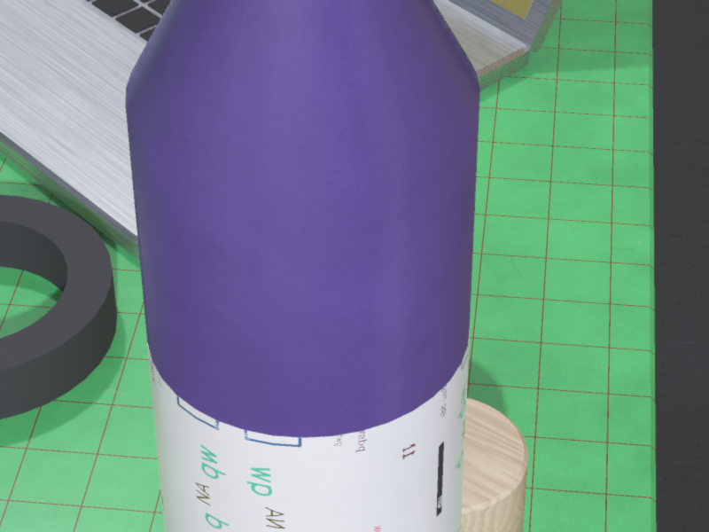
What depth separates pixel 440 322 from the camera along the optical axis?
1.641 ft

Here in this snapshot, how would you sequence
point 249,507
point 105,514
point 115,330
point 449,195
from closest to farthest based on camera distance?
point 449,195
point 249,507
point 105,514
point 115,330

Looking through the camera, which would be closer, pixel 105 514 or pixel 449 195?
pixel 449 195

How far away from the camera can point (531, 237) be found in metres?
0.817

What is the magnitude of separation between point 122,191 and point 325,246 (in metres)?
0.370

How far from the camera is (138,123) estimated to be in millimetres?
473

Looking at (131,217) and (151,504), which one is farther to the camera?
(131,217)

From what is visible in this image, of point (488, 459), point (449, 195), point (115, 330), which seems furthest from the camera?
point (115, 330)

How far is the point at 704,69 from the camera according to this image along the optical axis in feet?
7.685

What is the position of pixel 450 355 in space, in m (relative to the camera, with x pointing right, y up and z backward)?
(0.025, -0.023, -0.513)

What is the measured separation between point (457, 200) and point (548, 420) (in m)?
0.264

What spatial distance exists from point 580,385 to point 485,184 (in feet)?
0.428

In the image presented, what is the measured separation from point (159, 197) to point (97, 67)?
432 millimetres

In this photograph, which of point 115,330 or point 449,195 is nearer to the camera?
point 449,195

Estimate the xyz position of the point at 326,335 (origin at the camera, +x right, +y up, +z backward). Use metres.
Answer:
(-0.007, -0.017, -0.481)

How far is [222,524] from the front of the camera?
20.95 inches

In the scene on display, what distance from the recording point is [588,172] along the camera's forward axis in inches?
33.54

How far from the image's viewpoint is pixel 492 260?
2.642ft

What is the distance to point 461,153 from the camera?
0.475 meters

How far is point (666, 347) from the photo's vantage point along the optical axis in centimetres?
195.5

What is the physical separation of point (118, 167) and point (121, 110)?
42mm

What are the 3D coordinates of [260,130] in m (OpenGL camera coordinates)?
(-0.022, 0.031, -0.452)

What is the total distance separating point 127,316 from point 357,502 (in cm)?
27.7
